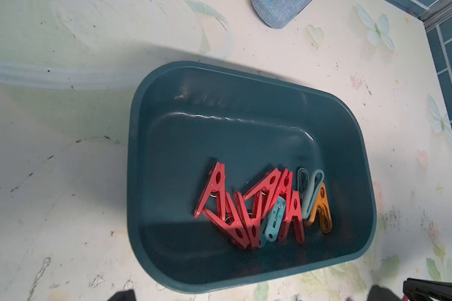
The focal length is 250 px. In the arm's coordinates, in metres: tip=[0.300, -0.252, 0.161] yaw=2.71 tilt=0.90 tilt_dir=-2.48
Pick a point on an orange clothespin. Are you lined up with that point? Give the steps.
Orange clothespin: at (321, 211)
Spot straight below the gripper: (167, 259)
Offset right in the image ≈ 0.179 m
Offset up in the image ≈ 0.043 m
Image right, in the arm's axes = (cos(yaw), sin(yaw)) = (cos(2.71), sin(2.71)) = (-0.908, 0.418)
Image up, in the arm's axes = (-sin(yaw), cos(yaw)) = (-0.418, -0.908)
Move = offset right × image right + offset up × image up = 0.179 × (-0.908, 0.418) + 0.043 × (-0.418, -0.908) = (-0.181, 0.036) m
New position = tip + move = (0.300, -0.252) + (-0.181, 0.036) = (0.119, -0.216) m
Length of the move = √((-0.181)² + 0.036²) = 0.185 m
Lined up (within 0.02 m)? 0.185 ≥ 0.02, so no
